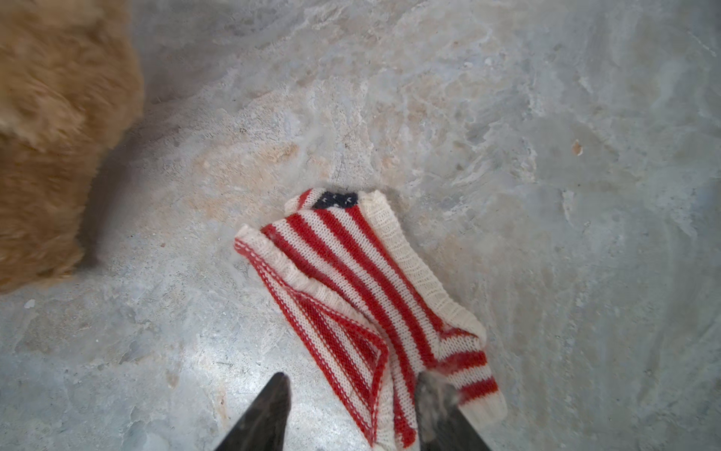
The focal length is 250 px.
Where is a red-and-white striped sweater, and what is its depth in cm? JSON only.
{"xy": [352, 280], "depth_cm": 18.3}
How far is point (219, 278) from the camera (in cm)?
19.7
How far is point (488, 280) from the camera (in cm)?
18.2
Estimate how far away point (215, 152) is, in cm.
21.4
